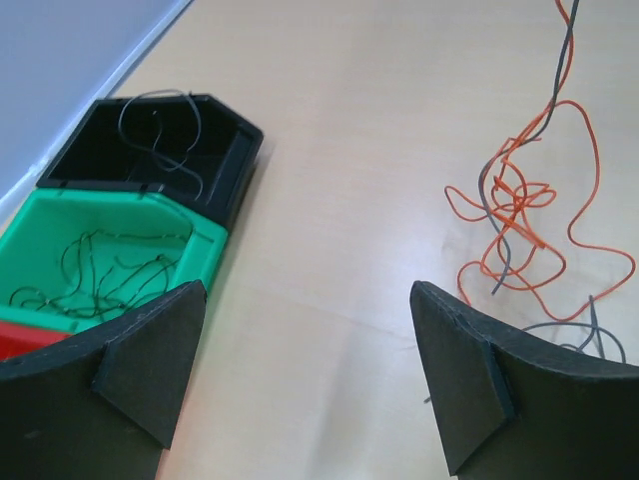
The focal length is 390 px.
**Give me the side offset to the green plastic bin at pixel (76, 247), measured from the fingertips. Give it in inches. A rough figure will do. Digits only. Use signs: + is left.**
9

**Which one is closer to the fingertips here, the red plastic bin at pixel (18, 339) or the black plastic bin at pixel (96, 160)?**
red plastic bin

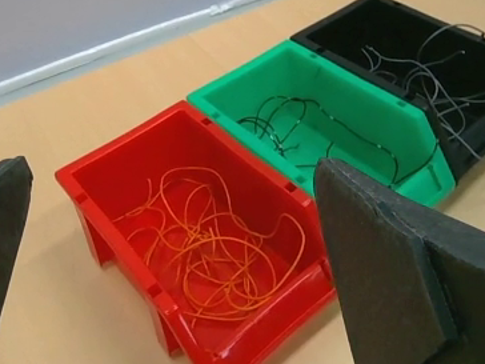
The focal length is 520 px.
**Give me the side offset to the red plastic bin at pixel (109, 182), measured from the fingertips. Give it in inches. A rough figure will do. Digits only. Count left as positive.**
2

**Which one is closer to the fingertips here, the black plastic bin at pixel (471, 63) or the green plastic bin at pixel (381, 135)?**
green plastic bin

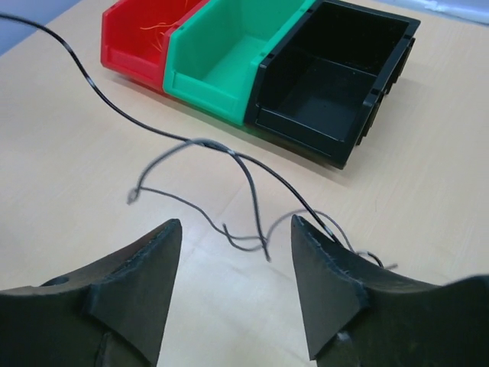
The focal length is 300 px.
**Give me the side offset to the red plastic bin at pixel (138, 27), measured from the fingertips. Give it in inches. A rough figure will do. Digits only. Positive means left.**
6

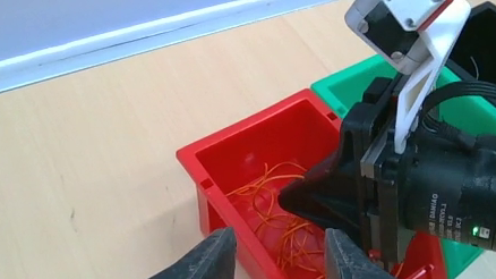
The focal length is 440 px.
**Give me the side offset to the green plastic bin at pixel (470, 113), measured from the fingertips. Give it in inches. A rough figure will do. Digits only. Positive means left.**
-6

